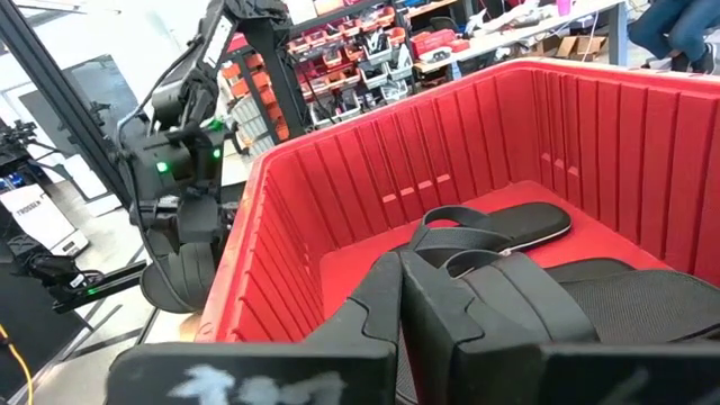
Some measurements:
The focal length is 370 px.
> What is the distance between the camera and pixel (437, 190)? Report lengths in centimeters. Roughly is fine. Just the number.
61
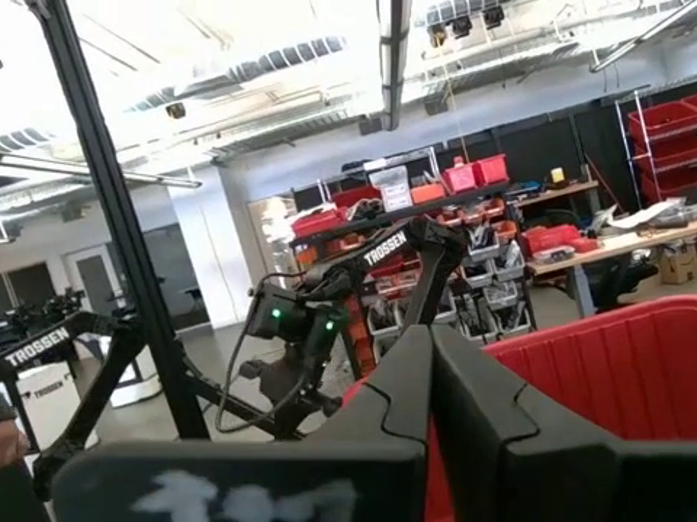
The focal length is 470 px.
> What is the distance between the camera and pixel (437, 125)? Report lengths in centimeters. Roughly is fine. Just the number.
490
